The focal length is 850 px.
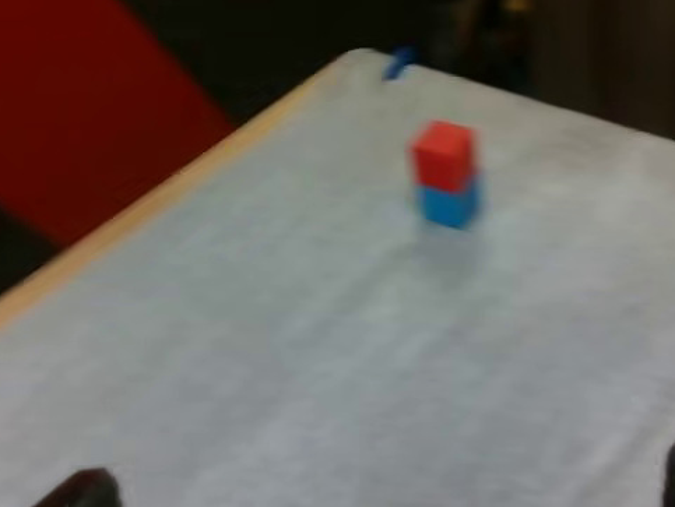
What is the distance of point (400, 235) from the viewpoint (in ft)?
2.341

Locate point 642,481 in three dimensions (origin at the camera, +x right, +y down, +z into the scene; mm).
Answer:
(184, 138, 515)

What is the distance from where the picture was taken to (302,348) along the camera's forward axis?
2.096 ft

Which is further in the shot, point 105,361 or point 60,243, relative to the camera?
point 60,243

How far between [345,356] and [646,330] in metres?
0.214

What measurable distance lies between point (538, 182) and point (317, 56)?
0.683 m

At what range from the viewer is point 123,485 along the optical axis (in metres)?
0.575

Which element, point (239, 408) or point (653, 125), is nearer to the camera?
point (239, 408)

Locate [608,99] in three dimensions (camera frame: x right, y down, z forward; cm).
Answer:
(42.8, -24.3, 134.4)

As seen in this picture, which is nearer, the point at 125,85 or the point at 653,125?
the point at 125,85

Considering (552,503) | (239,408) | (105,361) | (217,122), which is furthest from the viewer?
(217,122)

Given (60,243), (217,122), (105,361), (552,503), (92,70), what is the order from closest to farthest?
(552,503)
(105,361)
(92,70)
(60,243)
(217,122)

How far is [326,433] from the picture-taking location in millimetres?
579

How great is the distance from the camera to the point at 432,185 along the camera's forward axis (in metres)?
0.693

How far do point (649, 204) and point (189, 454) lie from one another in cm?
41.0

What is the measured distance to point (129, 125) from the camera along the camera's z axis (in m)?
1.131

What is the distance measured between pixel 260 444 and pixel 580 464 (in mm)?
210

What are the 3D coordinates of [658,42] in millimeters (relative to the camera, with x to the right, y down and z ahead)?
(462, -303, 1224)

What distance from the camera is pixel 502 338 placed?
0.614 m

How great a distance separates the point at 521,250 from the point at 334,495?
0.253 meters

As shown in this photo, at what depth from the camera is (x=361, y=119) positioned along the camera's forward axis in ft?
2.785

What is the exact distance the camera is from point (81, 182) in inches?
43.80

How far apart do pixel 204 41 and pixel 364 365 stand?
2.267ft
